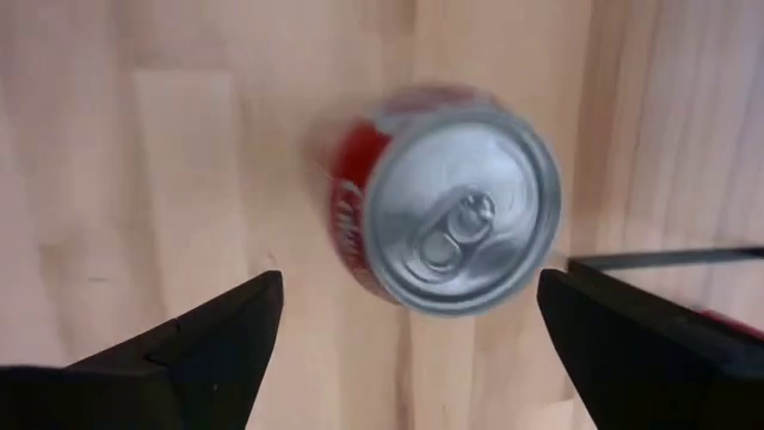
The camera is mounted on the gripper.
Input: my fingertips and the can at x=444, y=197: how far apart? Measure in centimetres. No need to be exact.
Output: 3
